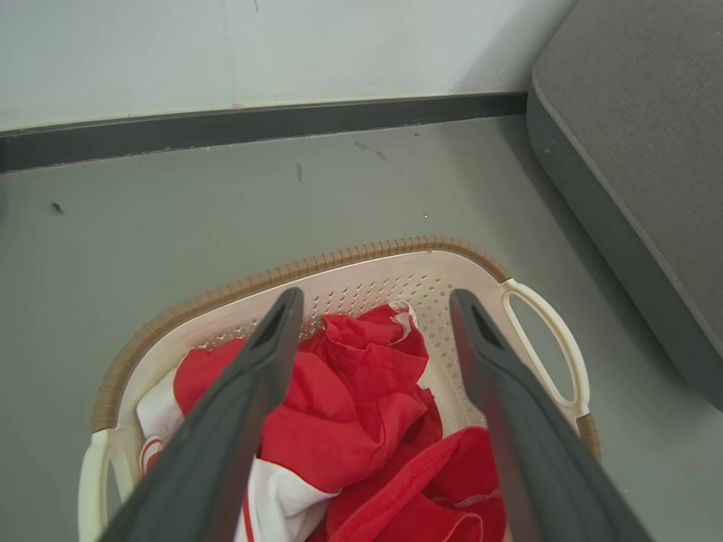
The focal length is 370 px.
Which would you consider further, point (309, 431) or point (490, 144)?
point (490, 144)

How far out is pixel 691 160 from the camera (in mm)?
360

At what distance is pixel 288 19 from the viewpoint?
1.258ft

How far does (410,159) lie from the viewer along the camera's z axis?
55.4 cm

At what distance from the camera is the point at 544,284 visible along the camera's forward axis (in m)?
0.504

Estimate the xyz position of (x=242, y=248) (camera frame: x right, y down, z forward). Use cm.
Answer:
(-13.6, -2.6, 43.0)

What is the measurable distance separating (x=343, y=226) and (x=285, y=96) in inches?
7.03

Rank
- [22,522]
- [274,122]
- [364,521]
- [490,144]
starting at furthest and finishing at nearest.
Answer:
1. [490,144]
2. [274,122]
3. [22,522]
4. [364,521]

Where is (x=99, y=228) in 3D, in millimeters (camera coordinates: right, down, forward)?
(-287, -47, 403)

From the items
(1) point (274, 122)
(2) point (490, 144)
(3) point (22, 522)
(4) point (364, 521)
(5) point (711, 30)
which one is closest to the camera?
(4) point (364, 521)

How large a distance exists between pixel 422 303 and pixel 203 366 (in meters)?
0.210

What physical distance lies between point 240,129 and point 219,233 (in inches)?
5.75

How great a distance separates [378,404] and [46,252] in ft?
1.242

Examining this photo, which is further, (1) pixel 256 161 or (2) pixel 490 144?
(2) pixel 490 144

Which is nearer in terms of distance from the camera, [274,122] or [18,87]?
[18,87]

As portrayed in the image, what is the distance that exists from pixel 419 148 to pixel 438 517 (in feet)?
1.612

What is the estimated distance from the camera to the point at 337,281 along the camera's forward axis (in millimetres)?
294

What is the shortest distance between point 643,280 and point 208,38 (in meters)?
0.576

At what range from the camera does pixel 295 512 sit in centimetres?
24.1

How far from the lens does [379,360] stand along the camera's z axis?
0.313m

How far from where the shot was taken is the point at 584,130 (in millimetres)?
457

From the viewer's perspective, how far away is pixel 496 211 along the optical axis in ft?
1.793

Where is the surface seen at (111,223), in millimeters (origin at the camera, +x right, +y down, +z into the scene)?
(-277, -53, 409)
